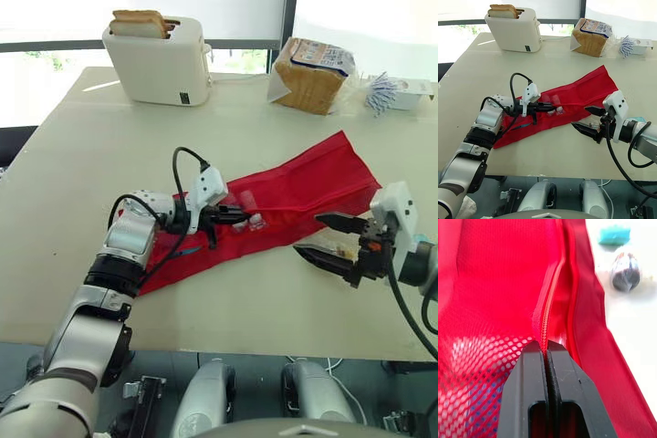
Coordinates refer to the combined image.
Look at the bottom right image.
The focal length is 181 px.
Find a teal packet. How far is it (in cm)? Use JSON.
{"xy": [613, 235], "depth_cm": 25.4}
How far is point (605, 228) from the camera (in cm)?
25.9
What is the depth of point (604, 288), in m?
0.212
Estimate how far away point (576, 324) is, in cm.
14.8
